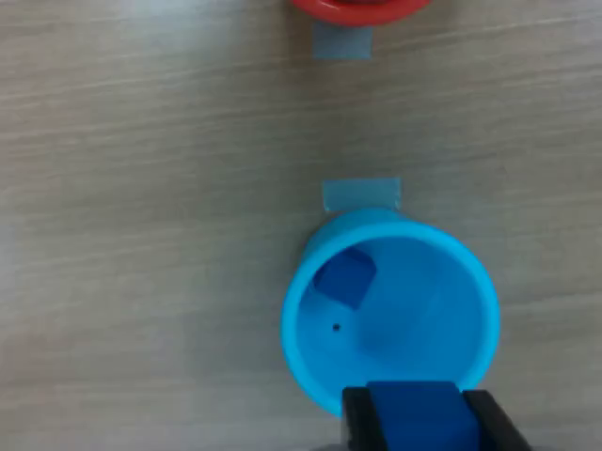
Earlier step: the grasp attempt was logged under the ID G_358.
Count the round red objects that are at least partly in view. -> There is one round red object, partly in view.
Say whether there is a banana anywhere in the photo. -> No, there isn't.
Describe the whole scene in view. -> A light blue cup, seen from above, stands on a wood-grain surface with a dark blue block inside it. Dark gripper fingers at the bottom edge hold another blue block near the cup's rim. Part of a round red object shows at the top edge, and there are pieces of bluish tape on the surface.
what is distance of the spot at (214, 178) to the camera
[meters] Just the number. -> 0.322
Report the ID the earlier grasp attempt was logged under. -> G_358
